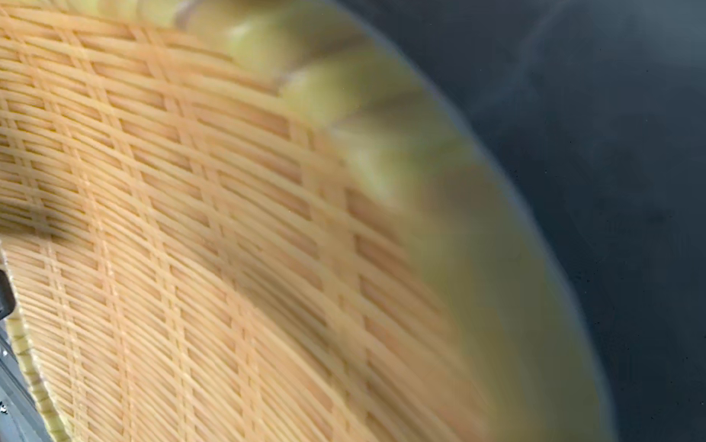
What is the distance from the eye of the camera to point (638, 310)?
3.26 inches

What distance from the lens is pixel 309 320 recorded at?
4.06 inches

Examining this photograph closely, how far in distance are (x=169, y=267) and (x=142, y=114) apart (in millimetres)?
42

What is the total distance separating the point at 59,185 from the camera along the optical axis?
14.5cm

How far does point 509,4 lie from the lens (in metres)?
0.074

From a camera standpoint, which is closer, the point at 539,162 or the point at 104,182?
the point at 539,162

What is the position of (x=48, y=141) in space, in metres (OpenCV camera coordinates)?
(-0.089, -0.021, 0.134)

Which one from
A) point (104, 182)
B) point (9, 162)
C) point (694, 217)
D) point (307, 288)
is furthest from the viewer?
point (9, 162)

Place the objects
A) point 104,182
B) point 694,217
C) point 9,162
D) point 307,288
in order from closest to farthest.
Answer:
point 694,217 < point 307,288 < point 104,182 < point 9,162

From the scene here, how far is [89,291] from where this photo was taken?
164 mm

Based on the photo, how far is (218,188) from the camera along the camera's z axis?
10.4 cm

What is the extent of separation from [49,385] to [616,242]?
8.64 inches

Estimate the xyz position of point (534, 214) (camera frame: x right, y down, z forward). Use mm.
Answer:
(25, -2, 85)

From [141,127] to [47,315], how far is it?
0.121m

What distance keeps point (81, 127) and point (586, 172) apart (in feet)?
0.363

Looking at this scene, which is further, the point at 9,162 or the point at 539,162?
the point at 9,162

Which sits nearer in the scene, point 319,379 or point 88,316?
point 319,379

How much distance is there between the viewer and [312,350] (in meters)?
0.106

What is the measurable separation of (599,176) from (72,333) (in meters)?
0.180

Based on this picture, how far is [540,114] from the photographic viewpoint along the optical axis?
0.078 meters

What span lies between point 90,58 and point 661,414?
11.6cm

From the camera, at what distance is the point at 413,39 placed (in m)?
0.083

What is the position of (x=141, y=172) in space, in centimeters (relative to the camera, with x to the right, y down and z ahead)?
(-5.2, -1.1, 11.7)
